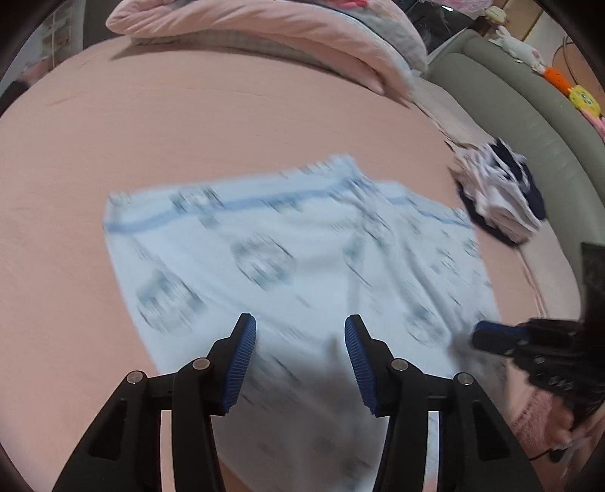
Please tell me whether the point at 378,130 or the point at 116,157 is farther from the camera. Reply in plain English.
Answer: Between the point at 116,157 and the point at 378,130, the one that lies farther from the camera is the point at 378,130.
Let me know the depth of the point at 133,258. Reply in plain English.
Answer: The point at 133,258 has a depth from the camera of 4.9 inches.
Pick the nearer of the point at 446,136 and the point at 224,71. Reply in plain English.
Answer: When the point at 446,136 and the point at 224,71 are compared by distance to the camera, the closer is the point at 224,71.
What's the z-distance of the point at 335,330 from the camera? Reply in plain English.
Answer: From the viewpoint of this photo, the point at 335,330 is 5.8 inches away.
Work out how far the point at 175,266 is from the camera's viewpoint. Reply in plain English.
Answer: The depth at the point at 175,266 is 5.2 inches.
how far the point at 133,258 from the point at 116,157
Reply in plain English.
Answer: The direct distance between the point at 133,258 and the point at 116,157 works out to 4.4 inches.
